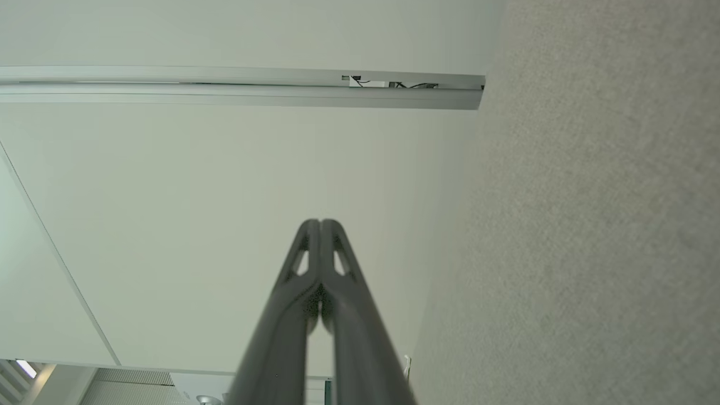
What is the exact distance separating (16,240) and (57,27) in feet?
2.08

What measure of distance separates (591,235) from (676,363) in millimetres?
71

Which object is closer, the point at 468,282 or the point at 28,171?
the point at 468,282

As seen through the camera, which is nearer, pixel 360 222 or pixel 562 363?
pixel 562 363

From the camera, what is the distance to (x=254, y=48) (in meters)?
0.60

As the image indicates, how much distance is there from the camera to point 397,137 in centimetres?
70.7

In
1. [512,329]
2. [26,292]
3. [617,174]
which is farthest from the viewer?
[26,292]

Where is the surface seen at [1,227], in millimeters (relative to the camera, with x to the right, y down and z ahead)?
(-942, 65, 798)

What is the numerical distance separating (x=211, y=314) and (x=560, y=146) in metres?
1.04

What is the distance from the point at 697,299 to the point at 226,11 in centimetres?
65.6

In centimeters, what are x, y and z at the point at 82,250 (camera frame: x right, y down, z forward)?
(-73.9, 12.8, 84.5)

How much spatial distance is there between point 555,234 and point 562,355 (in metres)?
0.07

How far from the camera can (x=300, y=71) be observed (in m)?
0.62

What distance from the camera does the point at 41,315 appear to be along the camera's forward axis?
3.268 feet

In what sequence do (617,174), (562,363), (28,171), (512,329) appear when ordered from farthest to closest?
(28,171), (512,329), (562,363), (617,174)

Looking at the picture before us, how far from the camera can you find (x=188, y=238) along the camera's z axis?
2.739 feet

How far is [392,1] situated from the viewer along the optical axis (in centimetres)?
57.5

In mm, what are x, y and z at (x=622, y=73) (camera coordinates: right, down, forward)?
(131, -64, 183)

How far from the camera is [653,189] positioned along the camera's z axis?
165mm

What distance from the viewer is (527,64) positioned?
0.897 ft

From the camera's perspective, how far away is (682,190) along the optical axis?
0.497 feet

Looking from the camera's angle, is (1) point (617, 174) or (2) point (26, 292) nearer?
(1) point (617, 174)

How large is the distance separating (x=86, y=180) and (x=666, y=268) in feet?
3.12
